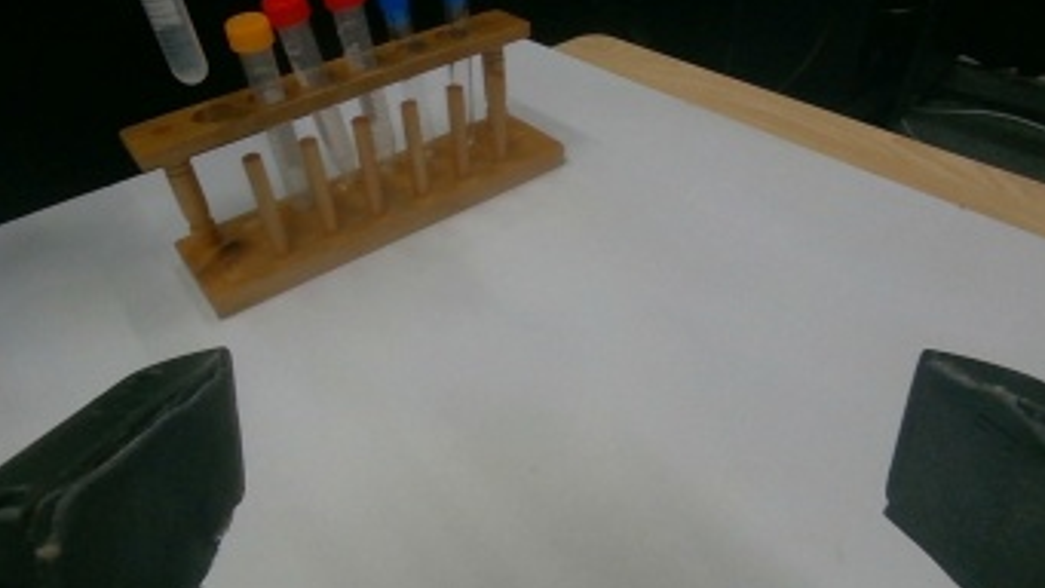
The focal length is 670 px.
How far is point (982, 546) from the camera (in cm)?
7.3
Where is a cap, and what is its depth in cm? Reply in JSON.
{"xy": [286, 7], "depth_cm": 31.9}
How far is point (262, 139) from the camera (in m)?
0.498
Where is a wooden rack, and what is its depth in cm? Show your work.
Location: (255, 252)
Edges: (184, 219), (506, 111)
Span in pixels = √((506 - 184)² + (219 - 111)²) = 340 px
Physical span ≈ 20.2 cm
Depth = focal length · physical span / span in pixels = 670 · 20.2 / 340 = 39.8 cm
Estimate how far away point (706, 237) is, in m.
0.377
